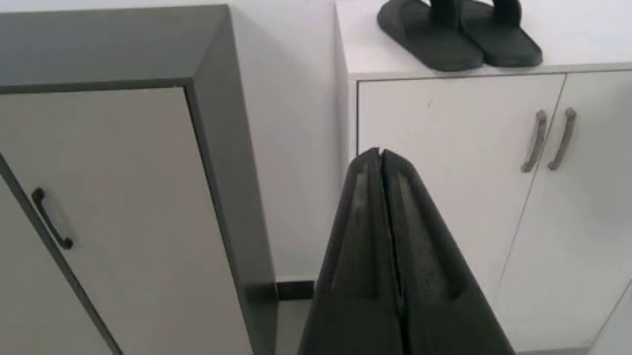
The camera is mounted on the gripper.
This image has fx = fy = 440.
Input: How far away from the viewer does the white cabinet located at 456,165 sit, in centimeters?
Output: 47.7 cm.
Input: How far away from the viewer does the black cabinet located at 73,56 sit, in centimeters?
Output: 46.5 cm.
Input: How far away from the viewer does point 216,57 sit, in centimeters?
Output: 52.1 cm.
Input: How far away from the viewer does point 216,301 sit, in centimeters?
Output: 61.0 cm.
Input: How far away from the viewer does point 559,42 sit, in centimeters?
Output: 44.2 cm.
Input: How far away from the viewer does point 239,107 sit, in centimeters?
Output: 65.3 cm.
